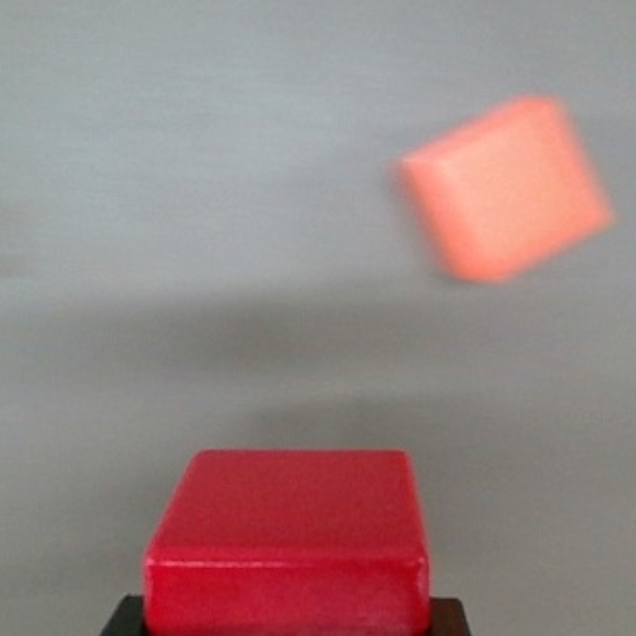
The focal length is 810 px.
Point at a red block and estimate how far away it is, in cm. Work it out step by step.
Pixel: (284, 560)
Edge pixels: (146, 619), (427, 619)
Size in pixels = 427 - 146 = 281 px
True size ≈ 5.0 cm
Depth = focal length · true size / size in pixels = 810 · 5.0 / 281 = 14.4 cm
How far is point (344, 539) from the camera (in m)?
0.145
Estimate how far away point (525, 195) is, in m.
0.283
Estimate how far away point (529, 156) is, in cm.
28.1
